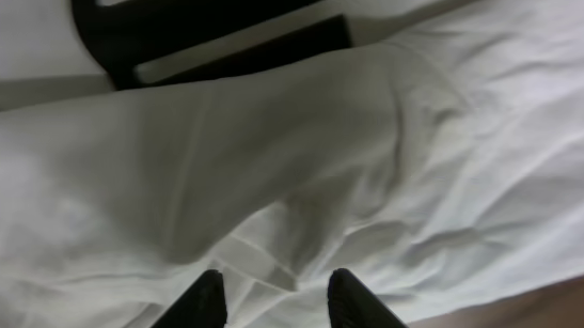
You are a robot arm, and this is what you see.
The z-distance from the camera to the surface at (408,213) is 12.6cm.
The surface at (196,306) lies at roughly 7.0cm from the camera.
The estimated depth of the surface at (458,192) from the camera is 12.4cm.
